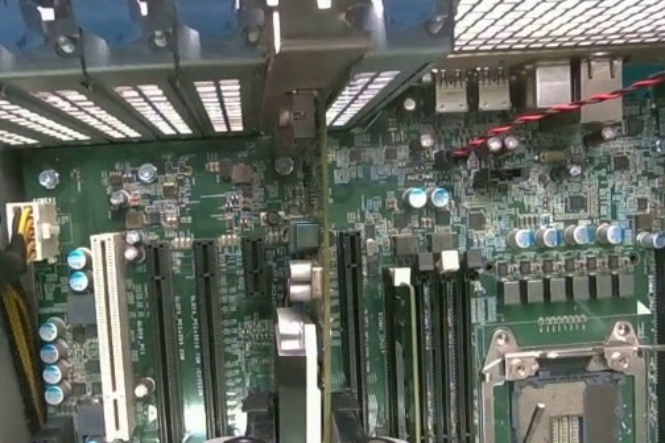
Q1. How big is the white connector at (107, 245) along its longest side?
A) 0.045 metres B) 0.086 metres C) 0.024 metres D) 0.164 metres
A1. B)

Q2. For a two-finger grasp, how wide is the white connector at (107, 245)?
A2. 0.013 metres

Q3. What distance is the white connector at (107, 245) from the camera at?
A) 0.040 metres B) 0.069 metres C) 0.121 metres D) 0.210 metres
A3. D)

Q4. Depth reading at the motherboard at (491, 295)?
A) 0.124 metres B) 0.231 metres
A4. B)

